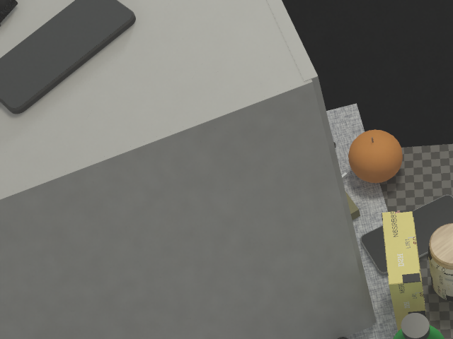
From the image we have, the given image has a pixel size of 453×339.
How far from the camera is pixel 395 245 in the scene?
42.30 inches

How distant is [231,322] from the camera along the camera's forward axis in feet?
3.590

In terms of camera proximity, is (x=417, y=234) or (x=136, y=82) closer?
(x=136, y=82)

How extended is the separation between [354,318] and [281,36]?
47.4 centimetres

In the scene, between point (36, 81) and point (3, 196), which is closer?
point (3, 196)

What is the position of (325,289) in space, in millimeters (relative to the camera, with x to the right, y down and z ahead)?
(120, 145, 1094)

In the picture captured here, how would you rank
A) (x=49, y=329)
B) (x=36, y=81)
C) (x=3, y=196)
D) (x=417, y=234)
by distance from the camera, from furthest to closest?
(x=417, y=234) → (x=49, y=329) → (x=36, y=81) → (x=3, y=196)

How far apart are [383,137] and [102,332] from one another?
1.659ft

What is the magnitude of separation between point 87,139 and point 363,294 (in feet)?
1.522

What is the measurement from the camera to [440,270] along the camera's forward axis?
113.9cm

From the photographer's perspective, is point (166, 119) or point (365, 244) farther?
point (365, 244)

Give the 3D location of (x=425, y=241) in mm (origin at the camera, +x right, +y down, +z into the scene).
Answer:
(276, 99, 1250)

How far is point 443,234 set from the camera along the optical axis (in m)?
1.144

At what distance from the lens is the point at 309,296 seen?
1098 mm

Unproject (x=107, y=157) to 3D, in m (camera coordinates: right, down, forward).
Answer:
(-0.107, -0.011, 0.808)

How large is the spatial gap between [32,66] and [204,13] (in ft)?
0.576

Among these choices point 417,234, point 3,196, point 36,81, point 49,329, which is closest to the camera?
point 3,196

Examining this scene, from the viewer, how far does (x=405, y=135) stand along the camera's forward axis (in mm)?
1810

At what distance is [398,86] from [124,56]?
91.4 centimetres

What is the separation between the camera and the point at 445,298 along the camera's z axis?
1195 millimetres

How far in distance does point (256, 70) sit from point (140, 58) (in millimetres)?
120

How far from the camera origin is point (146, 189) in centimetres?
85.4

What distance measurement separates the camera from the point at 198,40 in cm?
86.4
